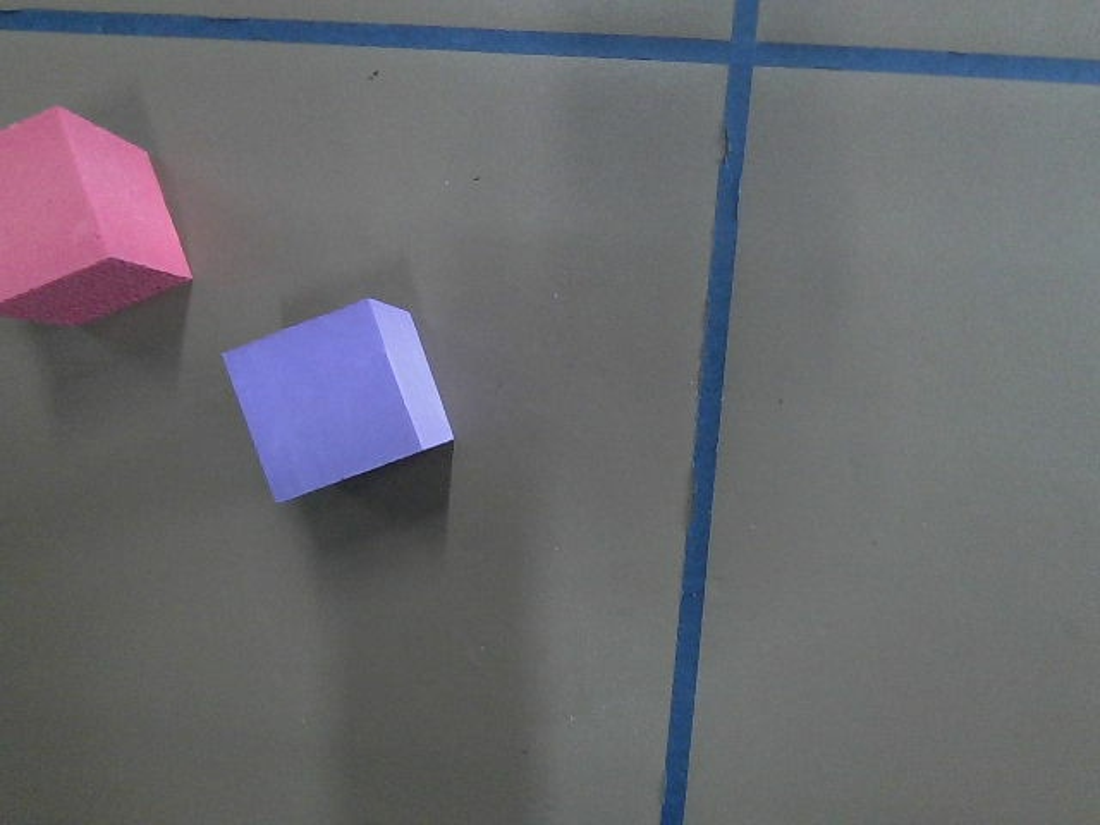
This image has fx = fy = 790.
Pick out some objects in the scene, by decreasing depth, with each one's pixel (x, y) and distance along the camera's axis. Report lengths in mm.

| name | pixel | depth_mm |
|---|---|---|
| pink cube | [88, 234] | 298 |
| purple cube | [351, 391] | 289 |

